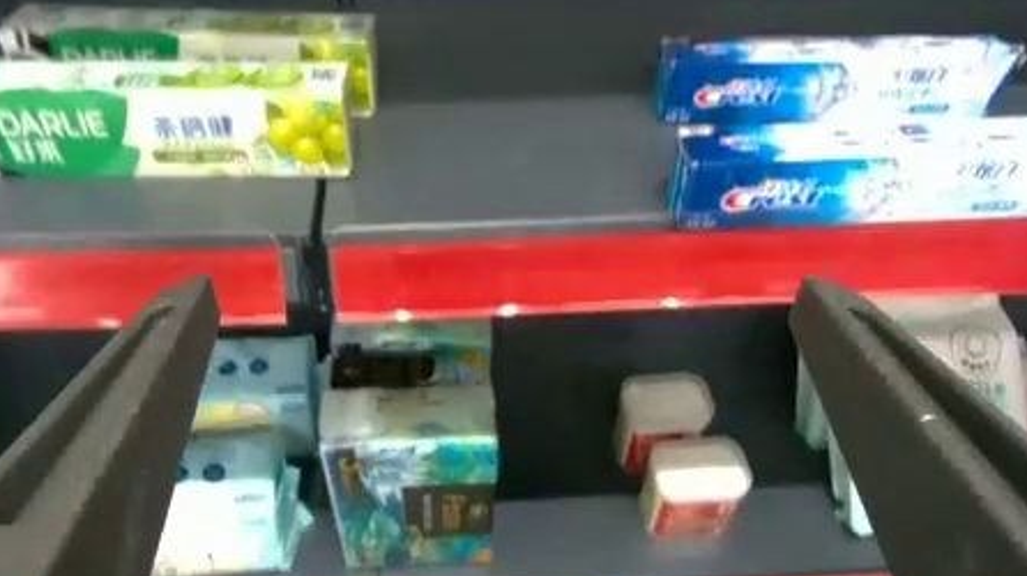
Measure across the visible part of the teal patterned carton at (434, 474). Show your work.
Real span ≈ 12.8 cm
Opposite edges: (328, 478), (496, 473)
Span in pixels = √((496 − 328)² + (478 − 473)²) = 168 px
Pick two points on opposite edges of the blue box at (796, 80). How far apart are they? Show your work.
Real span ≈ 20.2 cm
Opposite edges: (657, 80), (1002, 80)
Span in pixels = 1002 − 657 = 345 px
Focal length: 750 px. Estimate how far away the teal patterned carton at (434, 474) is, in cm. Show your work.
Distance = focal length × real span ÷ span in pixels = 750 × 12.8 ÷ 168 = 57.1 cm
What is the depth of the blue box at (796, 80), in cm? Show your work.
Distance = focal length × real span ÷ span in pixels = 750 × 20.2 ÷ 345 = 43.9 cm
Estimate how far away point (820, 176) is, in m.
0.369
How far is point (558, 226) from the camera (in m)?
0.382
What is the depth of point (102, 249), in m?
0.369
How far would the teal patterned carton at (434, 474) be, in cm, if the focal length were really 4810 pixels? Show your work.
Distance = focal length × real span ÷ span in pixels = 4810 × 12.8 ÷ 168 = 366.5 cm
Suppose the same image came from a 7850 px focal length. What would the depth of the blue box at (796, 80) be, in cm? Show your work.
Distance = focal length × real span ÷ span in pixels = 7850 × 20.2 ÷ 345 = 459.6 cm
